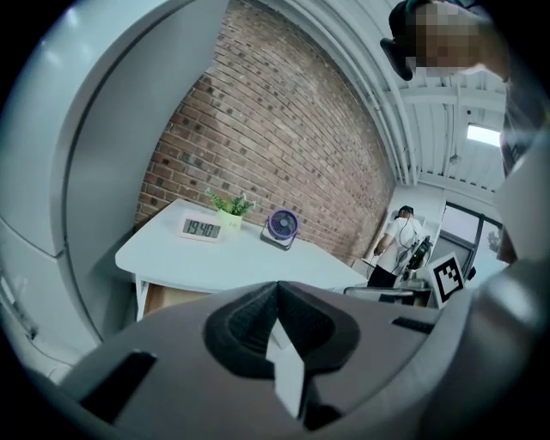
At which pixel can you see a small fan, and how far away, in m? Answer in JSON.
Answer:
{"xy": [281, 227], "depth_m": 0.616}

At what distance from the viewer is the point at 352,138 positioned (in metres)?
1.10

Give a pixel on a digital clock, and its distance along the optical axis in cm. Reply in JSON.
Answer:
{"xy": [201, 228], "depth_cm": 34.1}

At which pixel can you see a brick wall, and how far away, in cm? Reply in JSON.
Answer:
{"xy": [284, 112], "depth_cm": 72.1}

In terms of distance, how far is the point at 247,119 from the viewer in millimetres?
644

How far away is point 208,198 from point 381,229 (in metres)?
2.85

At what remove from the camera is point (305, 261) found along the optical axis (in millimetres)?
630

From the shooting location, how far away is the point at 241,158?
2.336 ft

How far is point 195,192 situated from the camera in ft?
2.14

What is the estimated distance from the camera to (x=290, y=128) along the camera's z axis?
2.576ft

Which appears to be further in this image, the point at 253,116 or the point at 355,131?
the point at 355,131

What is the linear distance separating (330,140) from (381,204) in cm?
179.0

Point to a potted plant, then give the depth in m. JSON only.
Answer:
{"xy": [229, 207], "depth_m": 0.531}

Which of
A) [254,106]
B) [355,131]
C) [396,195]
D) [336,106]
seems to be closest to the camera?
[254,106]

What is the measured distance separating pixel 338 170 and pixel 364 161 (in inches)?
22.09

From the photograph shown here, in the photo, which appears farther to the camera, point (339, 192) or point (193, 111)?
point (339, 192)

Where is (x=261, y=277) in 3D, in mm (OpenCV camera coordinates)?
(-40, 159, 341)

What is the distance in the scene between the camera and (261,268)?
0.39 meters

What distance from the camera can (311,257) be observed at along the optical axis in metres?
0.75

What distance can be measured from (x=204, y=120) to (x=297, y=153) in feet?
2.08

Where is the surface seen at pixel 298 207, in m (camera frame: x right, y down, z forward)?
(0.181, -0.101, 1.040)
